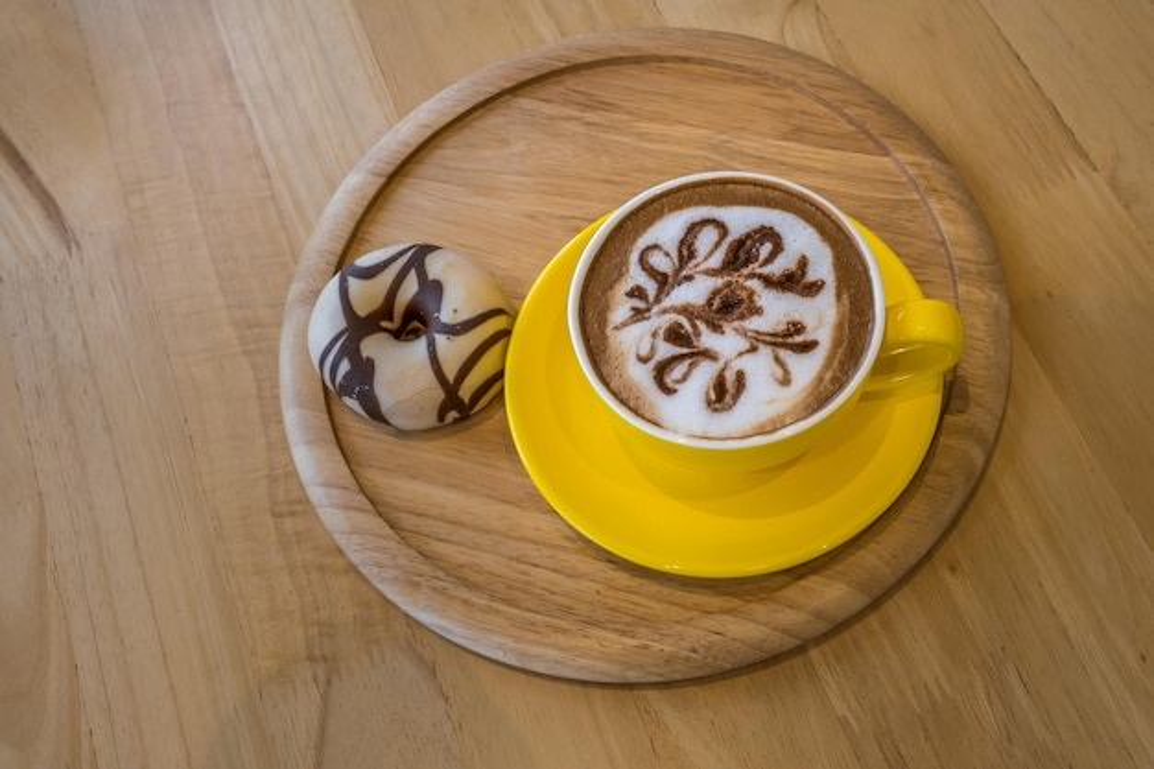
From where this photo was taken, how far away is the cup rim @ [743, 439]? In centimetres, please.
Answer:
Approximately 47.8 cm.
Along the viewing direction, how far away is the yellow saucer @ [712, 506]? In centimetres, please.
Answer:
Depth: 51.5 cm.
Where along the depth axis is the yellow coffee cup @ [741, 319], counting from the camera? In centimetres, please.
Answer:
It's 49.4 cm away.
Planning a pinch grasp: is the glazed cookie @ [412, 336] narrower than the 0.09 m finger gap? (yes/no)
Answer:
Yes.
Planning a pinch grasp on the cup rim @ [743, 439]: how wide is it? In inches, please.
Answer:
I'd put it at 3.9 in.
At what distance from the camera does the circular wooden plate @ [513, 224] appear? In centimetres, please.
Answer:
Close to 57.8 cm.
